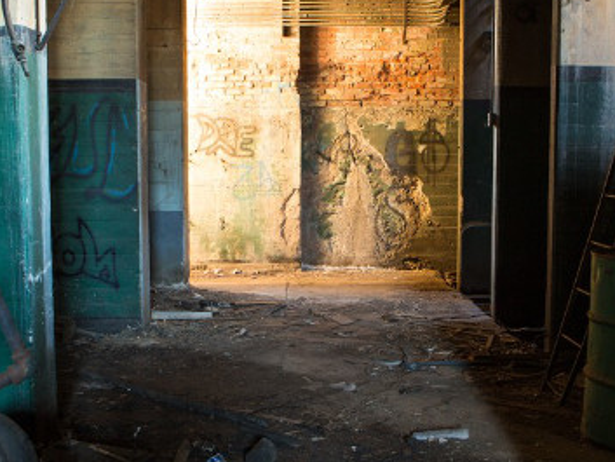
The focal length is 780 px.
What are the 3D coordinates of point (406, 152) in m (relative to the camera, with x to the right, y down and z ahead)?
(1.46, -1.17, 11.94)

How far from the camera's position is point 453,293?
9349 millimetres

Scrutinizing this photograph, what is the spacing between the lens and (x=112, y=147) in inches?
281

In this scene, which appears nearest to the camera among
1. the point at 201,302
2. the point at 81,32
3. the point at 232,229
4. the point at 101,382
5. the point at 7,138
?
the point at 7,138

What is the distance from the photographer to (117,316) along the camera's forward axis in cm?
724

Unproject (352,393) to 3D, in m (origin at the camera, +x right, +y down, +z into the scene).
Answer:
(0.30, 1.11, 5.42)

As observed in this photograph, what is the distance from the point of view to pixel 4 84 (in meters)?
4.11

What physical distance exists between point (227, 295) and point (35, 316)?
4.83 metres

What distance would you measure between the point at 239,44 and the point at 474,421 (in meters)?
7.69

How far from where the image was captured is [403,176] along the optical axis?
12.0 m

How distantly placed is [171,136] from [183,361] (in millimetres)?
3830

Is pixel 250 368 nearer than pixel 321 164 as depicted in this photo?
Yes

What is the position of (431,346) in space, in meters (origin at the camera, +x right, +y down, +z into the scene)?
(1.03, 0.97, 6.78)

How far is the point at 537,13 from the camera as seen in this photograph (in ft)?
24.8

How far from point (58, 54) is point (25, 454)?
5.00 m

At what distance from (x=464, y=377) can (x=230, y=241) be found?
624 centimetres

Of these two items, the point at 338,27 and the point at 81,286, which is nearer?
the point at 81,286

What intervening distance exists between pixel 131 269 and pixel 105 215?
0.56m

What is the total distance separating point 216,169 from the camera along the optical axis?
1151 centimetres

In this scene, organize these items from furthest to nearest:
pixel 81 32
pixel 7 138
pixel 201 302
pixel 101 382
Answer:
pixel 201 302, pixel 81 32, pixel 101 382, pixel 7 138

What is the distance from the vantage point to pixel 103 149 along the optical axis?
7.12 metres

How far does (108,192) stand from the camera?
7.16 m

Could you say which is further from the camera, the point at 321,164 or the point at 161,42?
the point at 321,164
